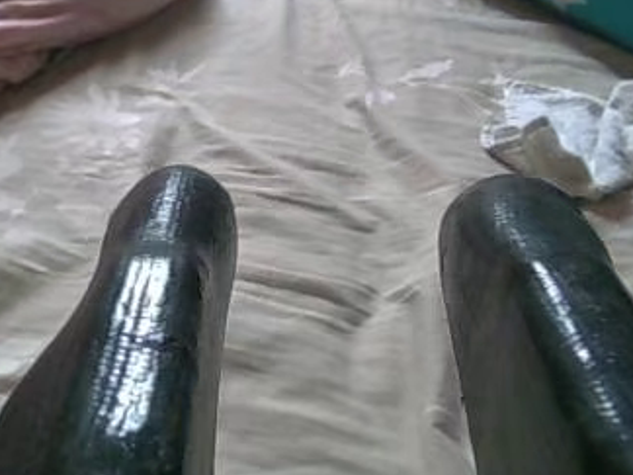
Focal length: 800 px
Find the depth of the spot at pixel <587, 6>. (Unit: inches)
31.2 inches

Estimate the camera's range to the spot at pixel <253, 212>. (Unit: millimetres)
548 millimetres

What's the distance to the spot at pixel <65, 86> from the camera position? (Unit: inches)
25.0 inches

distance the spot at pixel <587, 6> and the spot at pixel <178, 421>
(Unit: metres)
0.824 metres

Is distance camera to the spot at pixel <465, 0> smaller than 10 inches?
nope

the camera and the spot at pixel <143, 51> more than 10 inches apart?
yep

